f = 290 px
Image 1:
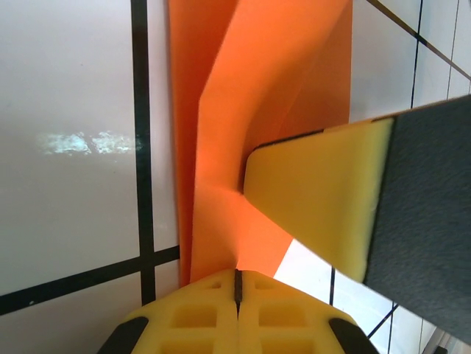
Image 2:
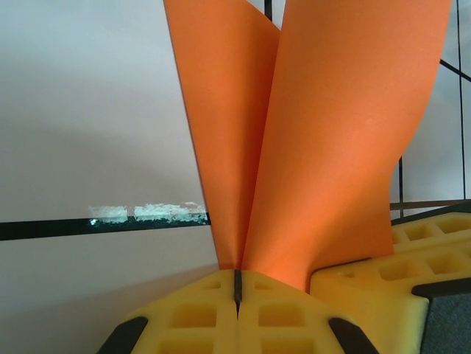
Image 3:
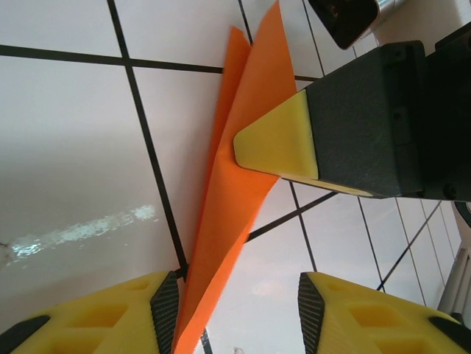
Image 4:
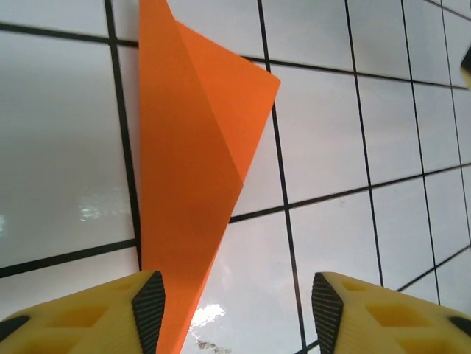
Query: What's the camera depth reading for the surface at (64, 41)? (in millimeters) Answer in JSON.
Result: {"estimate_mm": 132}
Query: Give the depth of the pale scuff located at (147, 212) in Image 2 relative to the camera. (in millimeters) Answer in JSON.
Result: {"estimate_mm": 81}
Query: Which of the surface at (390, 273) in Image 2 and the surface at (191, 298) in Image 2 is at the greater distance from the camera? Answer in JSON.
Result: {"estimate": "surface at (390, 273) in Image 2"}
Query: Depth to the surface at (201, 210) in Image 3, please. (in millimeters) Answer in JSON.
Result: {"estimate_mm": 147}
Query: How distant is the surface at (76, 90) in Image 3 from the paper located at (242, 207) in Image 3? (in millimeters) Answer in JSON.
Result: {"estimate_mm": 85}
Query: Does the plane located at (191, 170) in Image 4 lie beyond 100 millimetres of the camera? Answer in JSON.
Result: {"estimate": true}
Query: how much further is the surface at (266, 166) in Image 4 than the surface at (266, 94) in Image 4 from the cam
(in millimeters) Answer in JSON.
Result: {"estimate_mm": 28}
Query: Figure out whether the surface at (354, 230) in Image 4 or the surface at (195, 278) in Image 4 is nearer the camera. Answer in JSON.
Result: {"estimate": "surface at (195, 278) in Image 4"}
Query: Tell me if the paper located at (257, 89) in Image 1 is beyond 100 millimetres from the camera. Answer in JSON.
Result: {"estimate": false}
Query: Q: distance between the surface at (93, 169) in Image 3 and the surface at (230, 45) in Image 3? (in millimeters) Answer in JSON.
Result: {"estimate_mm": 121}
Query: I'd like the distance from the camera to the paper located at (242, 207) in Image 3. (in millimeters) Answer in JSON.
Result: {"estimate_mm": 133}
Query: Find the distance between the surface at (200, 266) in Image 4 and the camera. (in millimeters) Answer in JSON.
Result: {"estimate_mm": 147}
